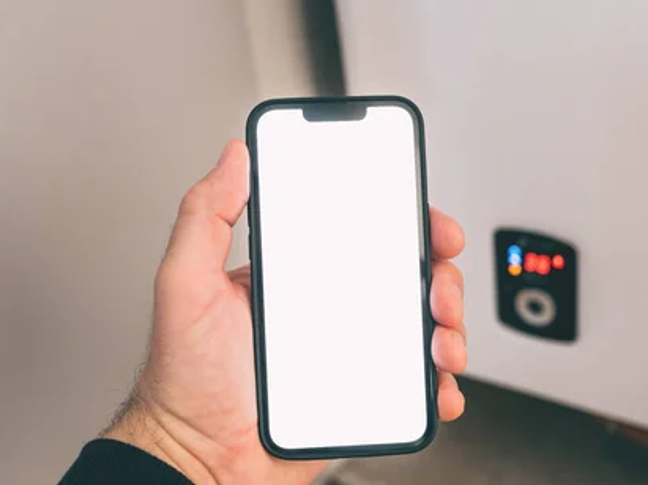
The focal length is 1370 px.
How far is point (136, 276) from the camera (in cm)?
67.6
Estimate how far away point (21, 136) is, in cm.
58.5
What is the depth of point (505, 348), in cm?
77.8
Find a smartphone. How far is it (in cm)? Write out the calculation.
Location: (341, 276)
Opposite edges: (335, 99), (347, 455)
Span in pixels = sqrt((347 - 335)^2 + (455 - 99)^2) = 356 px
Physical span: about 15.3 cm
Distance = focal length * physical span / span in pixels = 1370 * 15.3 / 356 = 58.9 cm
